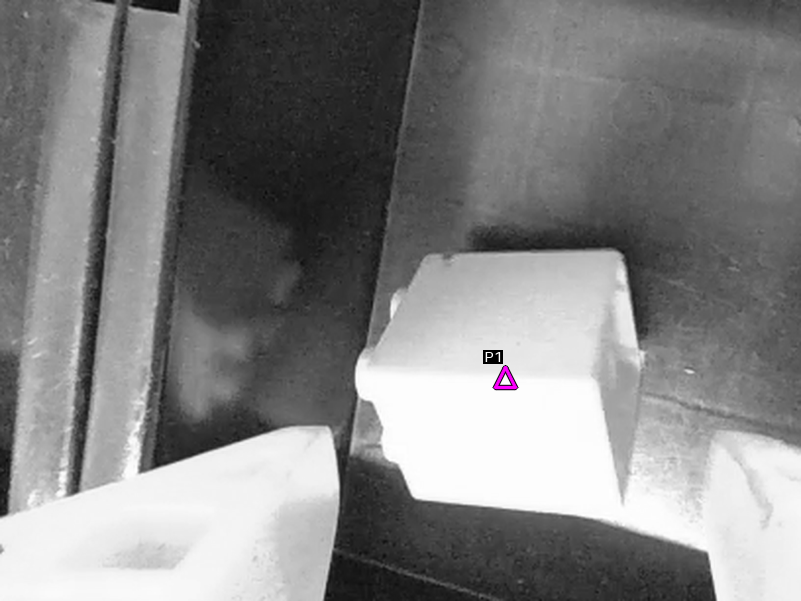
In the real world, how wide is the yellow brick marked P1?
5.0 centimeters

